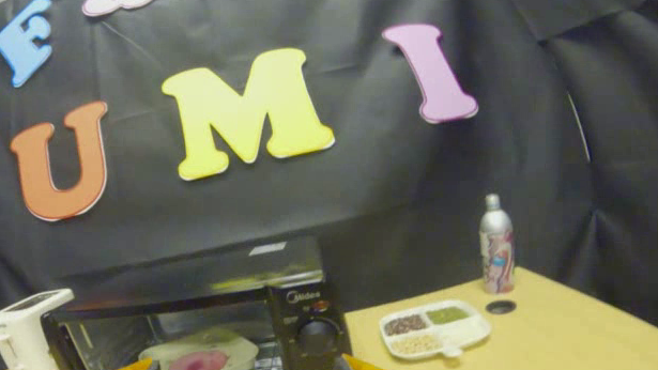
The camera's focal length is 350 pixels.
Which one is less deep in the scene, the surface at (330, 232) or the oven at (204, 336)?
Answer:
The oven at (204, 336)
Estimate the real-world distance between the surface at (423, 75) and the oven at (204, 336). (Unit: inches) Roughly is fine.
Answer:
32 in
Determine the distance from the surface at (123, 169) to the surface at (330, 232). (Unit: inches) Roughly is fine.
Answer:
20 in
